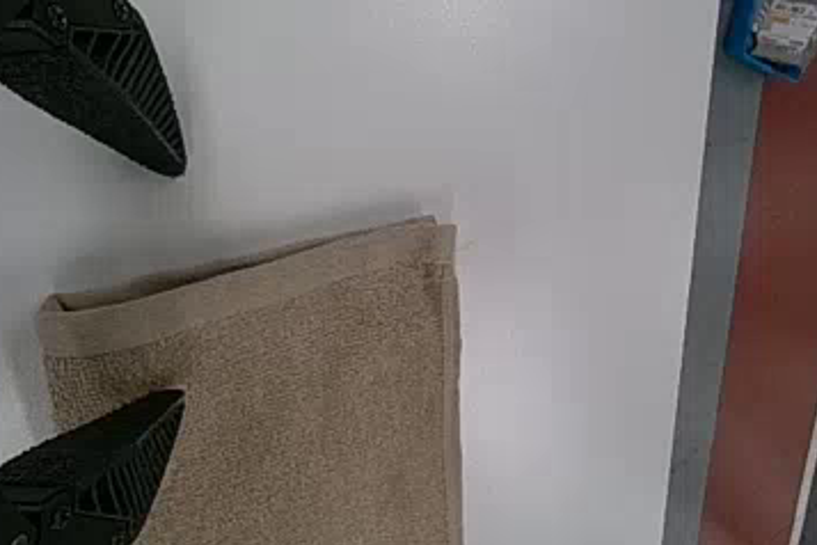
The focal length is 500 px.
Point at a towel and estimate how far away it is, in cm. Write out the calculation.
Position in the image: (300, 335)
Endpoints: (52, 388), (457, 383)
Size in the image = sqrt((457 - 52)^2 + (388 - 383)^2) = 405 px
Physical size ≈ 17.3 cm
Depth = focal length * physical size / size in the image = 500 * 17.3 / 405 = 21.4 cm
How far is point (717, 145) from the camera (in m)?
1.593
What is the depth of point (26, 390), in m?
0.175
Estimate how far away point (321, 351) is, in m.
0.214
